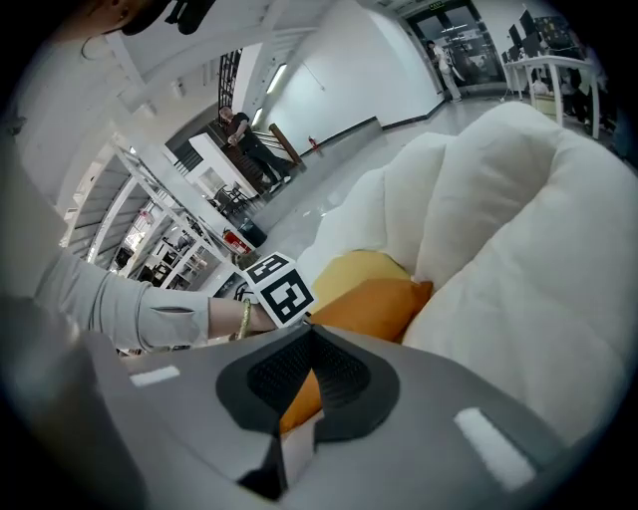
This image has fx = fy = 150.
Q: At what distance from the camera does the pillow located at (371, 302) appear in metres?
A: 0.24 m
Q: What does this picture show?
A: A tilted, wide-angle view past a gripper shows a puffy white seat with yellow and orange cushions on it, an arm beside a cube with black-and-white markers, and people standing in a bright indoor space behind.
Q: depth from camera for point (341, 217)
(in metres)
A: 0.58 m
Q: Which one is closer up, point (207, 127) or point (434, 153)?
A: Point (434, 153)
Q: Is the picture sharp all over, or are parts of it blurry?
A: Parts are blurry, especially near the edges
